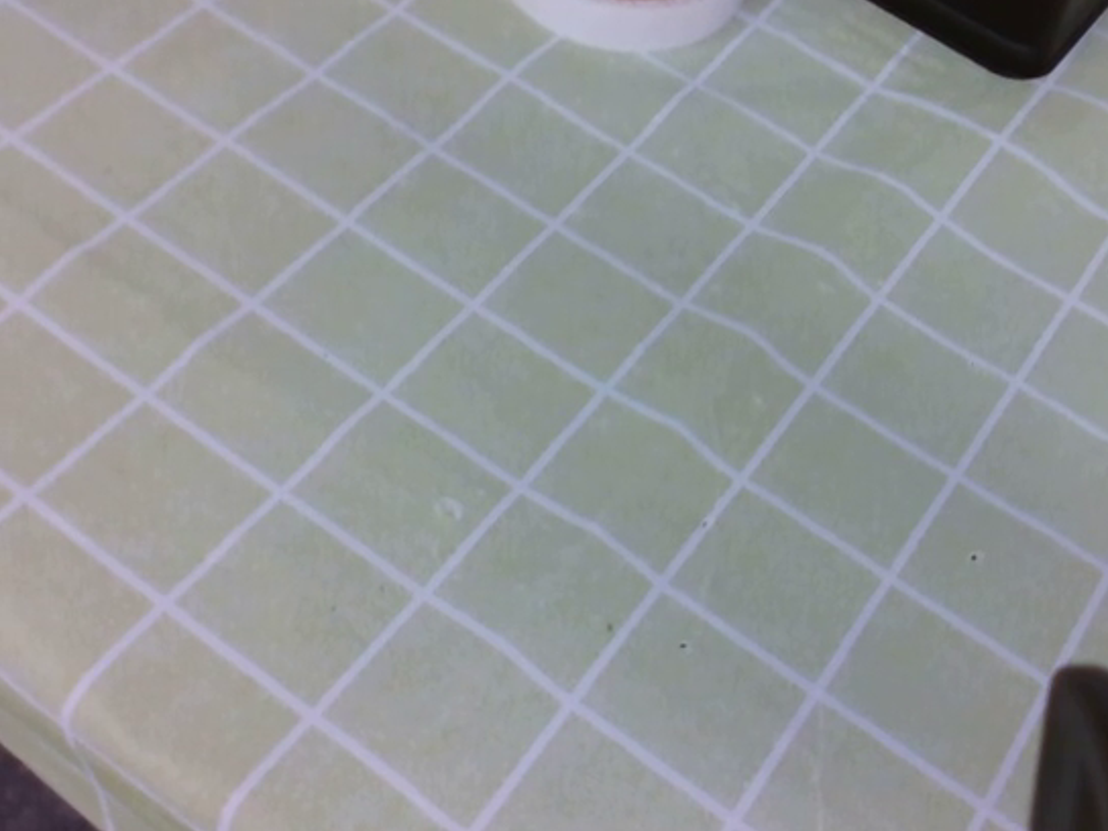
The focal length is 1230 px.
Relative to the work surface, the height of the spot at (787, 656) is 0.000 meters.
